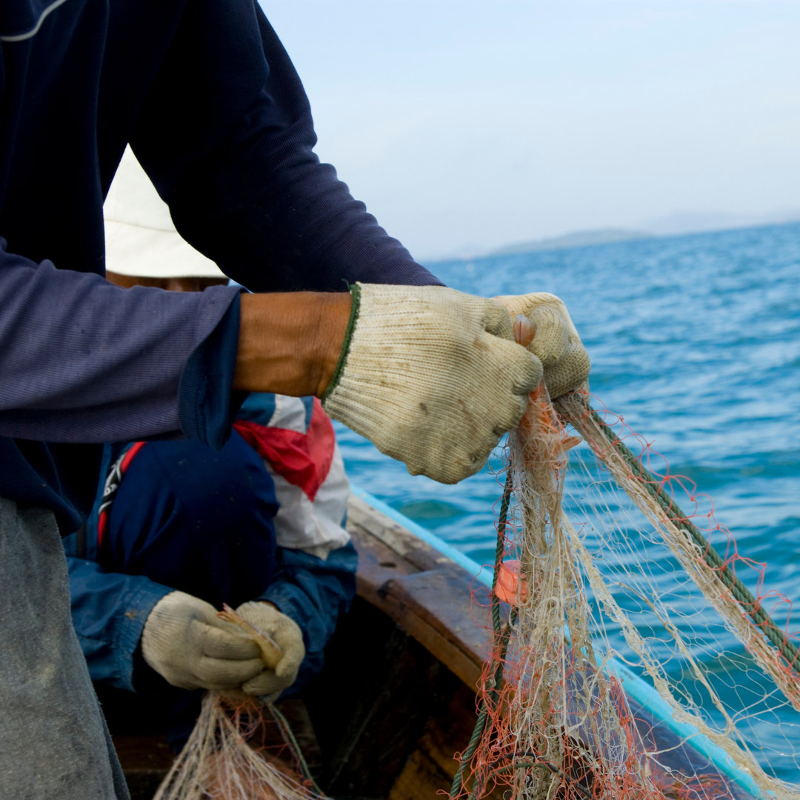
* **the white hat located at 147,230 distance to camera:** 162 cm
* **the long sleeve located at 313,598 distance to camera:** 149 cm
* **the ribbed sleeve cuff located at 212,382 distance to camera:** 95 cm
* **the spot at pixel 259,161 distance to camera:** 118 cm
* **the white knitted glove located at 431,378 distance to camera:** 97 cm
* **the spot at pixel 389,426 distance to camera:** 98 cm
